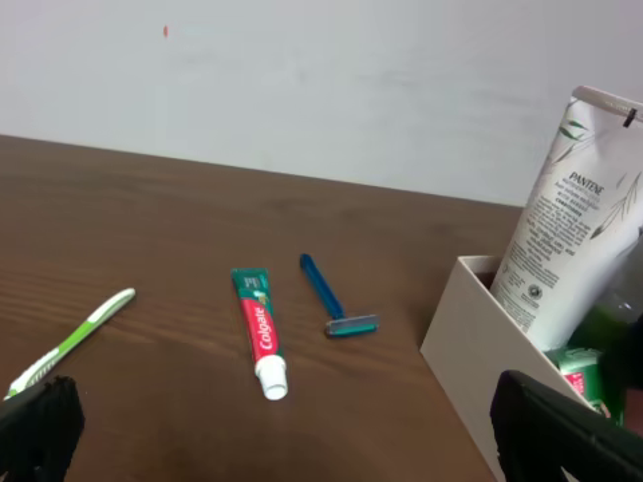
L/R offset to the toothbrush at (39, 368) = 15.9 cm to the left.
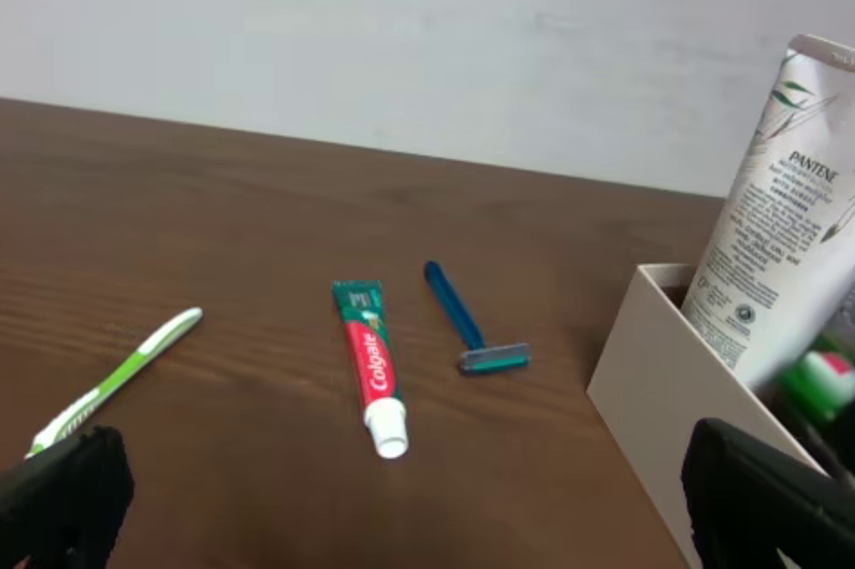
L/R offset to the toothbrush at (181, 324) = 12.7 cm to the left.
